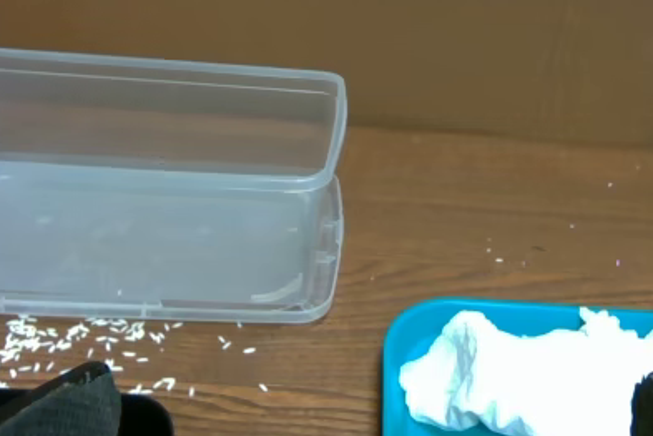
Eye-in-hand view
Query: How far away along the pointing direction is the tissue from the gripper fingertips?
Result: 0.132 metres
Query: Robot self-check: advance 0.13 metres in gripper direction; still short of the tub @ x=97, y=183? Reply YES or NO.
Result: YES
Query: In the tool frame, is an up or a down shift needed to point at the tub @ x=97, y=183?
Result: down
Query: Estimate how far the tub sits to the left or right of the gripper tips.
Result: left 0.153 metres
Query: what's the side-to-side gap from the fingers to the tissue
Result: right 0.065 metres
